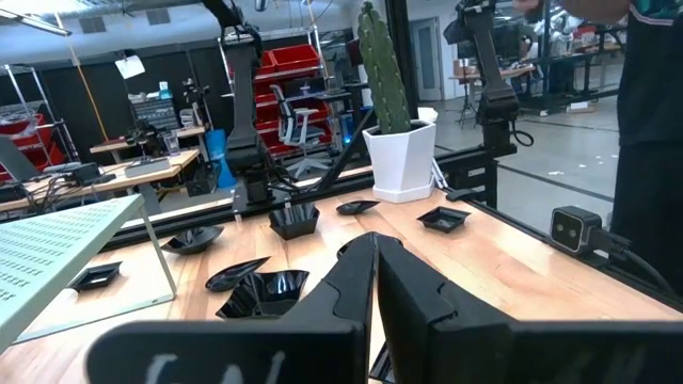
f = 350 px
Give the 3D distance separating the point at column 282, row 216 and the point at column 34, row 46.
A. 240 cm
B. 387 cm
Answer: B.
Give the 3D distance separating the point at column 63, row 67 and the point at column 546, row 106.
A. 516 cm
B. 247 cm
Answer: A.
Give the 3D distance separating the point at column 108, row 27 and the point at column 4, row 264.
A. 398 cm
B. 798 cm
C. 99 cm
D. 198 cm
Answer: A.
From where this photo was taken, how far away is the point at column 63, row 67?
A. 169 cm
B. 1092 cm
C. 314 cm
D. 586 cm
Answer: C.
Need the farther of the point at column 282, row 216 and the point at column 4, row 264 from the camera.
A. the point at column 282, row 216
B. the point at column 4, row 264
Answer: A.
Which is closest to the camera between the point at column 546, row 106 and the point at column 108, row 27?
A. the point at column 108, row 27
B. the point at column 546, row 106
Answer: A.
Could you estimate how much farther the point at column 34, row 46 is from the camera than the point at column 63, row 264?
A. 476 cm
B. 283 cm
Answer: B.
